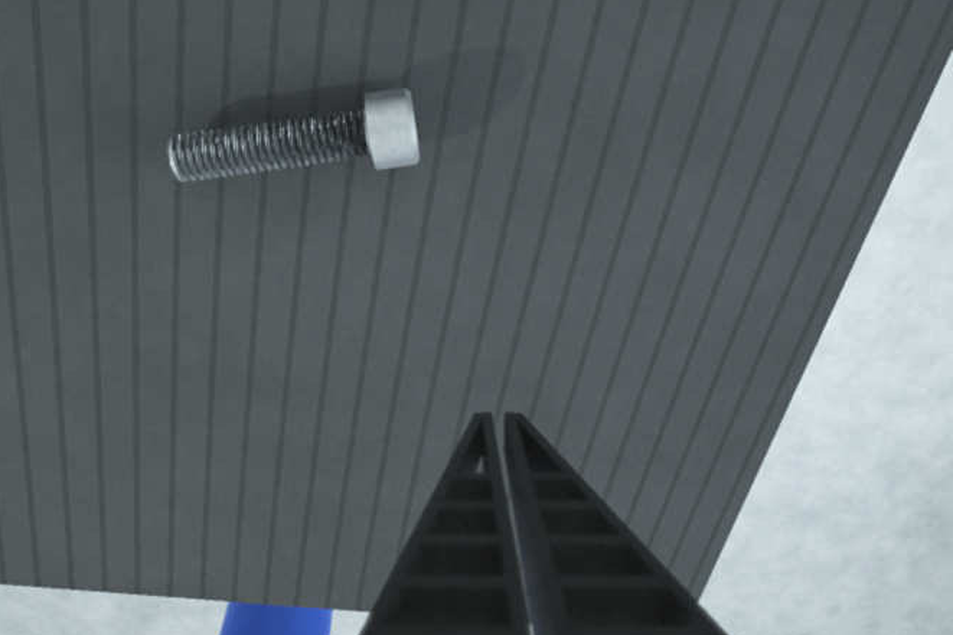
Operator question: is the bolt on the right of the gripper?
No.

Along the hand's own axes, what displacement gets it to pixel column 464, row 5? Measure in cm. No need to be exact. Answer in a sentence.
The displacement from the fingertips to pixel column 464, row 5 in the end-effector frame is 0 cm to the left, 9 cm up and 12 cm forward.

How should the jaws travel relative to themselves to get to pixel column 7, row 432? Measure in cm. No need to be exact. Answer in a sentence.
To land the fingertips on pixel column 7, row 432, translate the gripper 19 cm to the left, 7 cm down and 13 cm forward.

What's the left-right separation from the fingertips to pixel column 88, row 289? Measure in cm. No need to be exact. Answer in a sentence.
Seen from the wrist camera, pixel column 88, row 289 is offset from the fingertips by 14 cm to the left.

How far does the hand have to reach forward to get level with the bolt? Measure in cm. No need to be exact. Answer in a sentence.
The bolt lies ahead of the gripper tips, along the gripper axis, by 10 cm.

